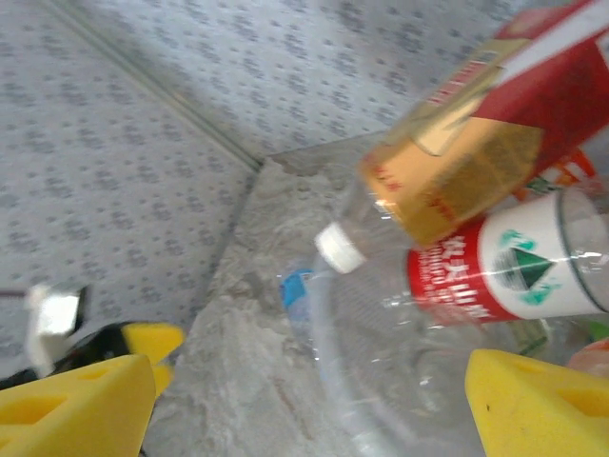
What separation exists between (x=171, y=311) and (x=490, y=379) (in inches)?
34.34

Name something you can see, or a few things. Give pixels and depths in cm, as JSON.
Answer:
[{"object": "white cap", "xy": [340, 248], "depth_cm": 21.3}, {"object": "red-and-white label", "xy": [504, 271], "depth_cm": 18.4}, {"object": "blue-capped bottle", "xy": [297, 288], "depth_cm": 55.9}]

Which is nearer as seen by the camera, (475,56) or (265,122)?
(475,56)

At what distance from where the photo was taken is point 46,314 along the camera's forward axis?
31.0cm

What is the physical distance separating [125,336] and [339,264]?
0.957 feet

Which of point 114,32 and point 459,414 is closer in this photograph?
point 459,414

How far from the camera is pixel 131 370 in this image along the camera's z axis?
8.4 cm

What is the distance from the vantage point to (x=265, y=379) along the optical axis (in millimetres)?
611

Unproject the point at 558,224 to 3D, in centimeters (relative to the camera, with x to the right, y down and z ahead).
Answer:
(11.5, -0.2, 16.7)

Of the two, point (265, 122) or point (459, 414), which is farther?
point (265, 122)

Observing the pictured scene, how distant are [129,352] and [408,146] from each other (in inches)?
14.18

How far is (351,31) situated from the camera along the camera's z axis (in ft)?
1.761

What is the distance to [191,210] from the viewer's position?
0.890 metres

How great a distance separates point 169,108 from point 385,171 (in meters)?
0.787

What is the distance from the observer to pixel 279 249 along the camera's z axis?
2.461ft

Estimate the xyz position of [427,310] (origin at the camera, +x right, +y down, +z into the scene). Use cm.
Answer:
(7.3, 4.9, 22.1)

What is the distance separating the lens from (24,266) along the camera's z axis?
26.07 inches

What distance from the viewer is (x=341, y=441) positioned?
47.4 cm
